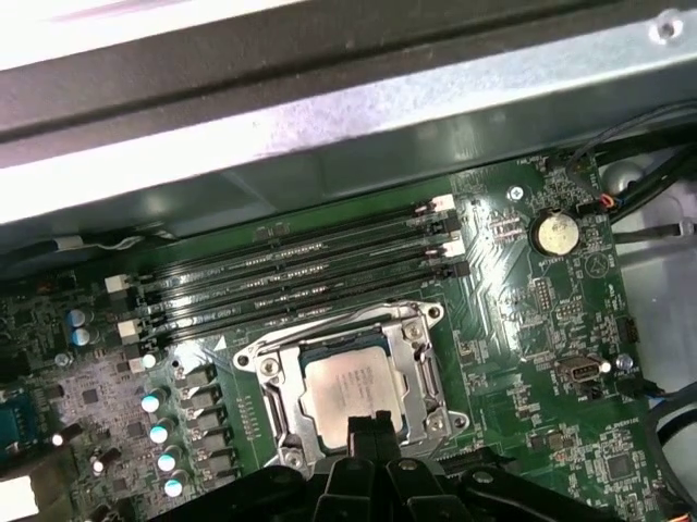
the cpu cover near (x=427, y=373) depth from viewpoint (cm): 20.3
depth at the coin battery near (x=554, y=231) (cm): 20.5
camera range to the surface at (x=166, y=297) (cm): 20.1
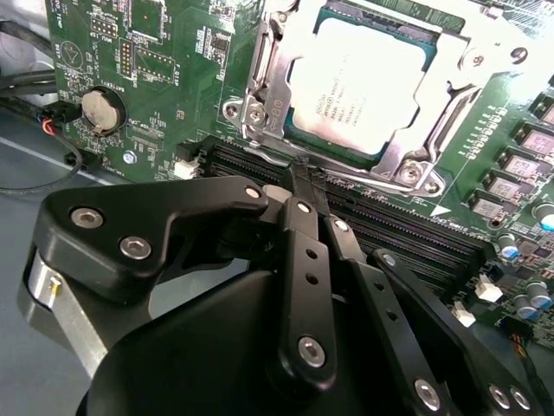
the cpu near (x=359, y=81) depth from viewpoint (cm): 12.6
depth at the board near (x=156, y=61) (cm): 15.3
camera range to the surface at (x=462, y=35) (cm): 11.4
